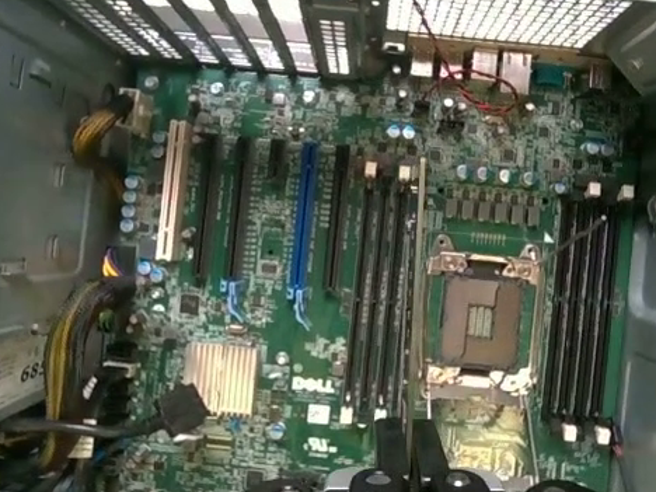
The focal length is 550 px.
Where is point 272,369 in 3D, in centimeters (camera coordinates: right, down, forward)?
(-3.5, 7.8, 35.4)

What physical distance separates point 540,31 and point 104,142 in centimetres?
26.2

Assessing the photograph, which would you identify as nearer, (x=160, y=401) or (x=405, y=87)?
(x=160, y=401)

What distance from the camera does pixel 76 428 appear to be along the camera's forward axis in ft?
0.907

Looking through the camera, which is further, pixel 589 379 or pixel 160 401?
pixel 589 379

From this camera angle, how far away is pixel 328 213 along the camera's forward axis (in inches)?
13.80

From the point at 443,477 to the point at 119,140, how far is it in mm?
310

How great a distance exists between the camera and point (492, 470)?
346 mm

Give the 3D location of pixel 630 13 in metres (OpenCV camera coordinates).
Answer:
(0.144, -0.111, 0.249)

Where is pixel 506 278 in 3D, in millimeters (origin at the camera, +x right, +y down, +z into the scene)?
(113, 20, 343)

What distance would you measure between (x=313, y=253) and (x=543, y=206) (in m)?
0.149

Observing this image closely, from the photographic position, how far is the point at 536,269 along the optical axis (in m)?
0.342

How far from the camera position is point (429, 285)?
345mm

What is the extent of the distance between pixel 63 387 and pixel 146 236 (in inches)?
4.30

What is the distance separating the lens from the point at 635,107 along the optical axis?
337 mm

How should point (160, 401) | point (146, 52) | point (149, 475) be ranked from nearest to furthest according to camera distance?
point (160, 401), point (146, 52), point (149, 475)

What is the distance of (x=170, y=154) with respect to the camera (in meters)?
0.342

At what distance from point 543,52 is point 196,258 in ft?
0.792

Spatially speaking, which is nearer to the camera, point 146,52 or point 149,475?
point 146,52

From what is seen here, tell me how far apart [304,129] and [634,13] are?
194mm

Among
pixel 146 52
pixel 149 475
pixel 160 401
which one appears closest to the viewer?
pixel 160 401

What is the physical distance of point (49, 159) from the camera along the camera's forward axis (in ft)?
0.945

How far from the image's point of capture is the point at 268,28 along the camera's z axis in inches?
10.86
